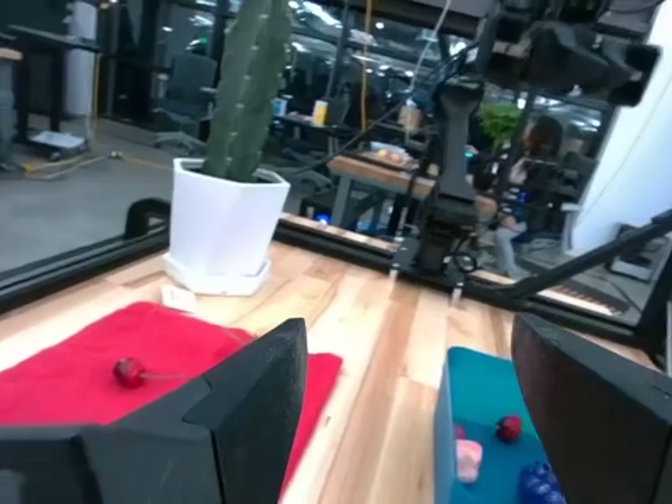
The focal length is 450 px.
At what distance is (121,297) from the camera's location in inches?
19.83

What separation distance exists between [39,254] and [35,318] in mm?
2197

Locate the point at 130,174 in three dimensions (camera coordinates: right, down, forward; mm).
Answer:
(-1747, -664, 3990)

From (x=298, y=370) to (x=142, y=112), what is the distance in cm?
559.6

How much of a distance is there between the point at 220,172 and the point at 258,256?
111 mm

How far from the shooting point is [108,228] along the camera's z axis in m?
2.772

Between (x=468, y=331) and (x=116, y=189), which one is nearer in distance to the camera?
(x=468, y=331)

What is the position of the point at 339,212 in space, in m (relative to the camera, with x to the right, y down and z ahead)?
(0.020, -0.190, 2.181)

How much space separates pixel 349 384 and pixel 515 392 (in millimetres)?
160

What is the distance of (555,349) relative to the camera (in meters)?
0.083

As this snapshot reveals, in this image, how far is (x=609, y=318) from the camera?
0.752 m

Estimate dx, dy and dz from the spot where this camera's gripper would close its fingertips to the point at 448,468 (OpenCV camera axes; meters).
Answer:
(0.057, 0.122, 0.183)

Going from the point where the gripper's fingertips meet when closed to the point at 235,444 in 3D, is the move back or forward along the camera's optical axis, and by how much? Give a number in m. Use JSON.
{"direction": "back", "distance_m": 0.043}

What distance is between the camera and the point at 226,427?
0.204ft

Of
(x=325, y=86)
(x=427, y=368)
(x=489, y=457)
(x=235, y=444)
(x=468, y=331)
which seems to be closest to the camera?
(x=235, y=444)

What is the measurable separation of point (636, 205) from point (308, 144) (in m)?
2.895

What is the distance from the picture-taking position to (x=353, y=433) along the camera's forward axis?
0.382 m

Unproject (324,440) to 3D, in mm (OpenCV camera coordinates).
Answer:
(-9, 152, 365)

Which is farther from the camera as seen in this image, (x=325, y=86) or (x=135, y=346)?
(x=325, y=86)

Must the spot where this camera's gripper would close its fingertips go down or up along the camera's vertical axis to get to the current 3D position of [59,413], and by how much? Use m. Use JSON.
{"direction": "down", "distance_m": 0.094}

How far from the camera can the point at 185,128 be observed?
5.058 metres

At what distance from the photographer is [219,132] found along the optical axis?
1.781ft

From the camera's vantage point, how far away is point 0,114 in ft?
10.171

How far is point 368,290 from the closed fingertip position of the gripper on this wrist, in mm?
583

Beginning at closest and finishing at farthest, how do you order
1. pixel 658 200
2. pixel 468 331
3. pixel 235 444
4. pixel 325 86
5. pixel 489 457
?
pixel 235 444 → pixel 489 457 → pixel 468 331 → pixel 658 200 → pixel 325 86

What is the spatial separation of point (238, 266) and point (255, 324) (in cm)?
8.3

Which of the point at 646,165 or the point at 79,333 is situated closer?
the point at 79,333
